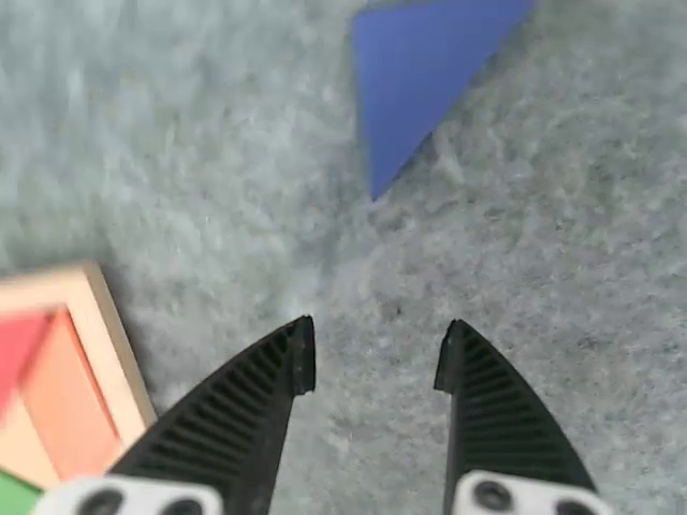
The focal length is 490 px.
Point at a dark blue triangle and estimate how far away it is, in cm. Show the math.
Location: (429, 74)
Opposite edges: (353, 19), (455, 101)
Size in pixels = sqrt((455 - 353)^2 + (101 - 19)^2) = 131 px
Real size ≈ 3.4 cm
Depth = focal length * real size / size in pixels = 490 * 3.4 / 131 = 12.7 cm
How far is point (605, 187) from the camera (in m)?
0.142
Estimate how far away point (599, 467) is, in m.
0.172
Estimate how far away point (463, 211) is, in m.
0.146
